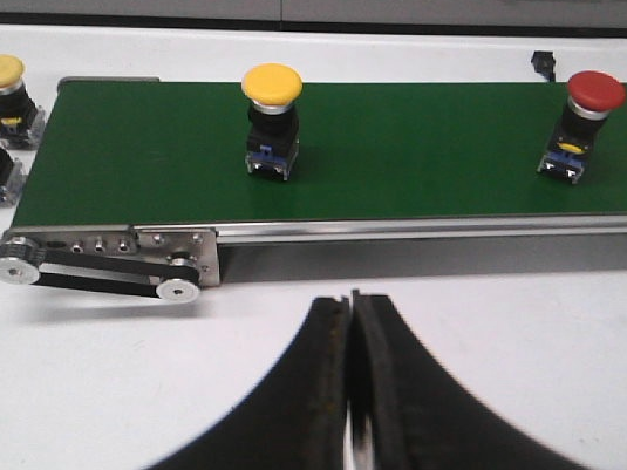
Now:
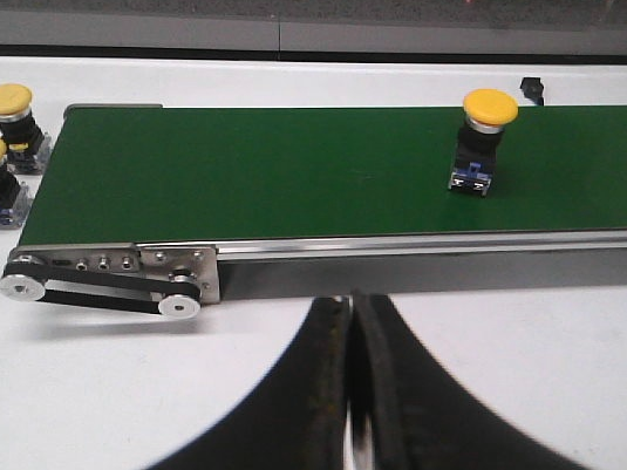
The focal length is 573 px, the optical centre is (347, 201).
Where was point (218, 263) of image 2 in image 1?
[218, 246]
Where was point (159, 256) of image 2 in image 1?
[157, 238]
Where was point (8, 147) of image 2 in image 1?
[0, 121]
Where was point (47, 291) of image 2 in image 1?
[41, 274]
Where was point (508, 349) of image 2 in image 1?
[514, 336]
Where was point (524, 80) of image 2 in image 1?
[535, 54]
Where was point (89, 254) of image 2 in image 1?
[85, 237]
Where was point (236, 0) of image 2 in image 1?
out of view
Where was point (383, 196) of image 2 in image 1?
[389, 178]
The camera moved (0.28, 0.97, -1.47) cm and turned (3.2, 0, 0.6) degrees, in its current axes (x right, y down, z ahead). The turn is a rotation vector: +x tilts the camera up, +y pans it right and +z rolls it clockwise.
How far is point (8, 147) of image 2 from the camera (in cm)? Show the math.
Match in image 1: (0, 121)
Lens distortion: small
With the camera's turn undone = (0, 121) rotated by (-3.2, 0, -0.6) degrees = (1, 157)
Disparity in y = 157 − 147 = 10 px
Pixels from centre = 157 − 201 = -44 px
Depth = (focal length × move down − pixels from centre × move ahead) / disparity = (573 × 0.97 − (-44) × (-1.47)) / 10 = (555.81 − 64.68) / 10 = 491.13 / 10 = 49.1 cm
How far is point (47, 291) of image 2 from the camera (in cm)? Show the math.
Match in image 1: (41, 274)
Lens distortion: small
With the camera's turn undone = (41, 274) rotated by (-3.2, 0, -0.6) degrees = (39, 310)
Disparity in y = 310 − 291 = 19 px
Pixels from centre = 310 − 201 = 109 px
Depth = (focal length × move down − pixels from centre × move ahead) / disparity = (573 × 0.97 − 109 × (-1.47)) / 19 = (555.81 − (-160.23)) / 19 = 716.04 / 19 = 37.7 cm
